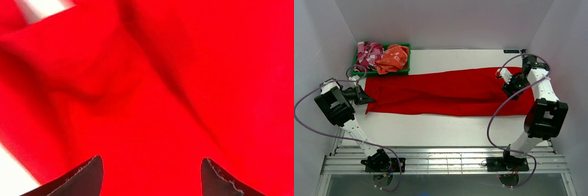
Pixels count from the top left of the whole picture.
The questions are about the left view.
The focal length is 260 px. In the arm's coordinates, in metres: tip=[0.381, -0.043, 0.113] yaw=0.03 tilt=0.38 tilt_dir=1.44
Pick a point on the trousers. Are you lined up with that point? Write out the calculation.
Trousers: at (213, 46)
Spot straight below the gripper: (147, 101)
Offset right in the image ≈ 0.052 m
Offset up in the image ≈ 0.045 m
Image right, in the arm's axes = (cos(yaw), sin(yaw)) = (cos(0.03), sin(0.03)) = (1.000, 0.030)
Image up, in the arm's axes = (-sin(yaw), cos(yaw)) = (-0.030, 1.000)
Move = offset right × image right + offset up × image up = 0.052 × (1.000, 0.030) + 0.045 × (-0.030, 1.000) = (0.051, 0.047) m
Goal = tip + move = (0.381, -0.043) + (0.051, 0.047) = (0.432, 0.004) m
Distance to move = √(0.051² + 0.047²) = 0.069 m
Lined up (within 0.02 m)? 0.069 ≥ 0.02, so no
